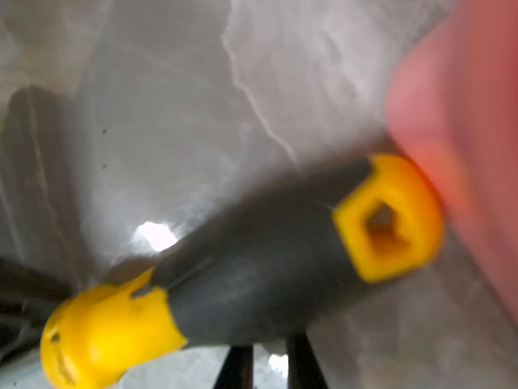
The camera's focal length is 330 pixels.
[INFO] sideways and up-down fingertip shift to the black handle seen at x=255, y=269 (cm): left: 0.1, up: 3.2
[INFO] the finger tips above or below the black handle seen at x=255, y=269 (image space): below
